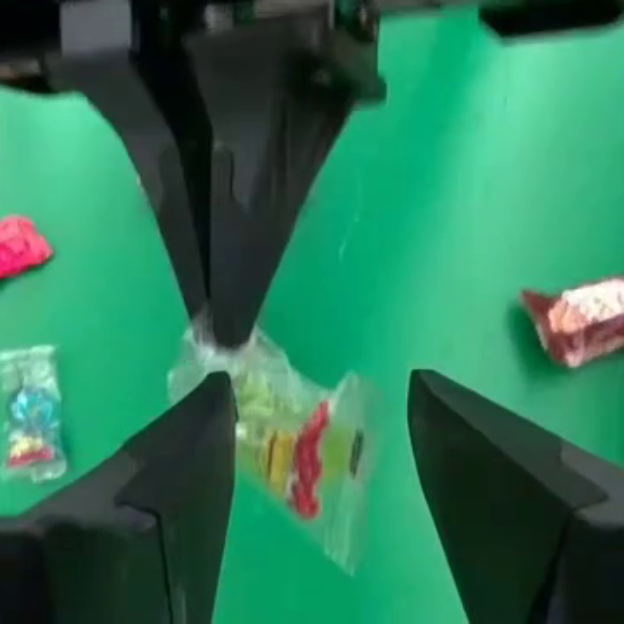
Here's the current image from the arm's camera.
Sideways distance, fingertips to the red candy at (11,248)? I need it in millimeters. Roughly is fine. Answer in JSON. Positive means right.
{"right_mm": -165}
